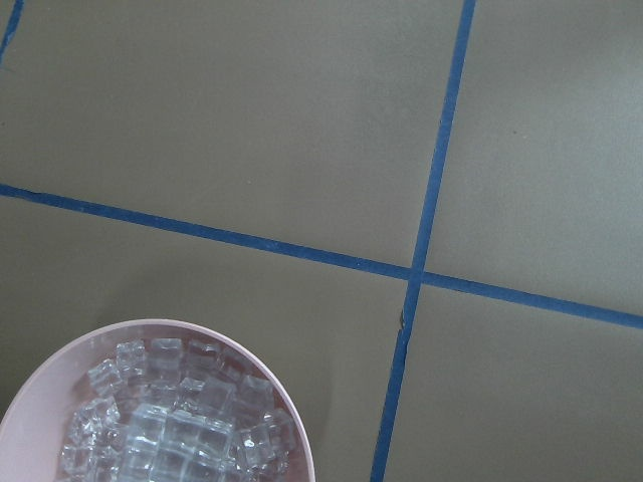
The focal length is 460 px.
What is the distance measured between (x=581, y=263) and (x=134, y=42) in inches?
16.83

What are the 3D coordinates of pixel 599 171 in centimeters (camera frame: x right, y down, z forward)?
(22.7, -5.6, 38.1)

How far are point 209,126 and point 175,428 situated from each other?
244 mm

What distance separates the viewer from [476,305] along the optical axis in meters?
0.373

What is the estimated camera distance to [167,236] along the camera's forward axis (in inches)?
15.48

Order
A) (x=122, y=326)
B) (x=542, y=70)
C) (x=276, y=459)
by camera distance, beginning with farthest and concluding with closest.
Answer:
1. (x=542, y=70)
2. (x=276, y=459)
3. (x=122, y=326)

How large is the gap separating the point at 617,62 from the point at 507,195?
14.9 cm

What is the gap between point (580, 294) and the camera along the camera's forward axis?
1.213 ft

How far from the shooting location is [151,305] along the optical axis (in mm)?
387

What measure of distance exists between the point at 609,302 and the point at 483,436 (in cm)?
14.5

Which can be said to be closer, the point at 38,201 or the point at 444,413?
the point at 444,413

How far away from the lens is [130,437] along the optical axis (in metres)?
0.320

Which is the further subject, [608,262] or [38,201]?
[38,201]

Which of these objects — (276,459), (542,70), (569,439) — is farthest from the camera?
(542,70)

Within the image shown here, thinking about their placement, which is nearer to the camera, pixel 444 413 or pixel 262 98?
pixel 444 413

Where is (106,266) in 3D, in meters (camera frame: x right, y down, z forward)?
(-0.182, 0.023, 0.393)

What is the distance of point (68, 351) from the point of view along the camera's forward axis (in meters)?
0.292

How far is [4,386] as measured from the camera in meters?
0.385

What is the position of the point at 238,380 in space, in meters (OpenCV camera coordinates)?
(-0.060, 0.100, 0.331)

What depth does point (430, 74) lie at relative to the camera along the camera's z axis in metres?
0.398

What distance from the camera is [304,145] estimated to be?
1.301ft

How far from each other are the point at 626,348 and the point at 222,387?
31.2cm

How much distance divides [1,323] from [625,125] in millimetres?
549
